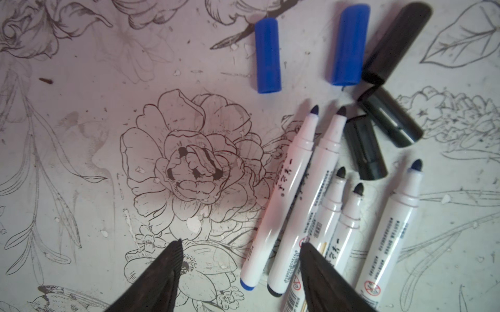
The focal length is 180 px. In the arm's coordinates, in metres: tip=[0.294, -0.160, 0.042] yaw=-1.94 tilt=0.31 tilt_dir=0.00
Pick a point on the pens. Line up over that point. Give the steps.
Pens: at (286, 183)
Where the gripper would land: (244, 218)
Error right in the picture ≈ 0.027 m
Error up in the picture ≈ 0.030 m
Picture right, in the arm's axes = (cos(yaw), sin(yaw)) = (cos(-1.94), sin(-1.94)) = (-0.361, -0.933)
Picture up, in the arm's axes = (-sin(yaw), cos(yaw)) = (0.933, -0.361)
Move = error right * picture right + error up * picture up = 0.027 * (-0.361, -0.933) + 0.030 * (0.933, -0.361) = (0.018, -0.036) m
Target = tip + move = (0.294, -0.160) + (0.018, -0.036) = (0.312, -0.196) m
Length of the move = sqrt(0.018^2 + (-0.036)^2) = 0.040 m
Lined up already (within 0.02 m)? 0.040 >= 0.02, so no
